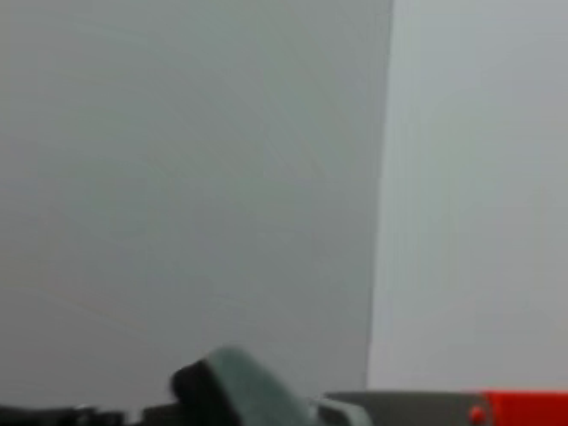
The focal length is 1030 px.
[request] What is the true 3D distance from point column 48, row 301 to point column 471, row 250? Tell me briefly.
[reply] About 29.9 centimeters apart.
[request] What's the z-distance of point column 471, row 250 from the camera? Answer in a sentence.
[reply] It's 74.2 centimeters away.
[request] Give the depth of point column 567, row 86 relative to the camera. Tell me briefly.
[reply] Roughly 68.3 centimeters from the viewpoint.
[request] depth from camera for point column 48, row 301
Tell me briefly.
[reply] Looks like 72.1 centimeters.
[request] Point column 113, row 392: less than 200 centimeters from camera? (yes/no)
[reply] yes
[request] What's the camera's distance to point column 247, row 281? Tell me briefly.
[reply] 78.5 centimeters or so.
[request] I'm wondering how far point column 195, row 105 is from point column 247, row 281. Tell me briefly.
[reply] About 13.8 centimeters apart.
